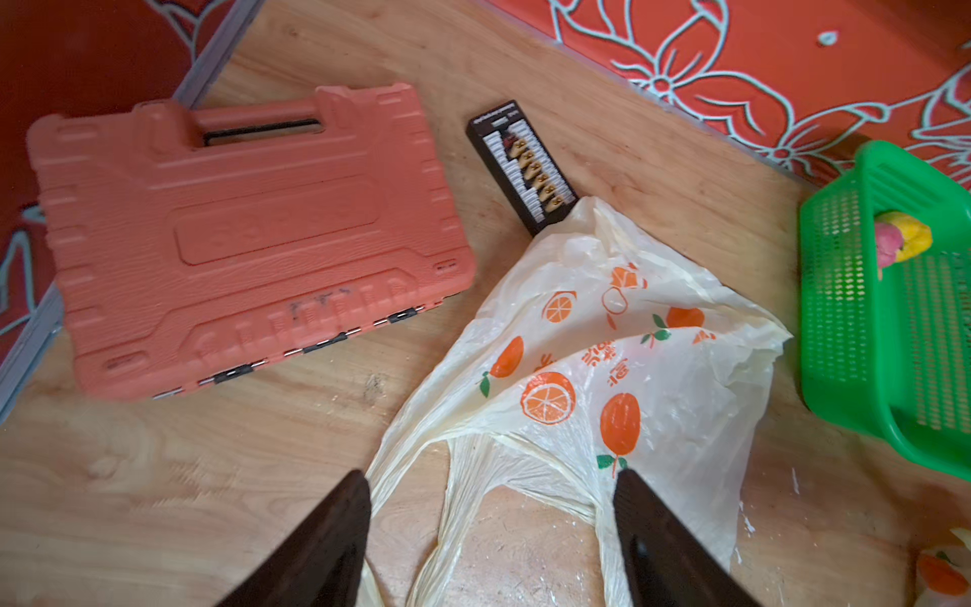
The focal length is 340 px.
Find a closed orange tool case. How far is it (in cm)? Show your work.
Location: (236, 236)
Opposite edges: (230, 108), (283, 359)
Size in the image = √((283 - 230)² + (359 - 108)²) = 257 px
True size ≈ 19.9 cm
Distance = focal length × true size / size in the image = 340 × 19.9 / 257 = 26.3 cm
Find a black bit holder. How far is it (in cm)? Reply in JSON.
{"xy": [525, 163], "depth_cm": 37.4}
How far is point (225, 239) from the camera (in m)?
0.241
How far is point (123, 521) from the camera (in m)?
0.237
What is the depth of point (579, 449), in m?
0.332
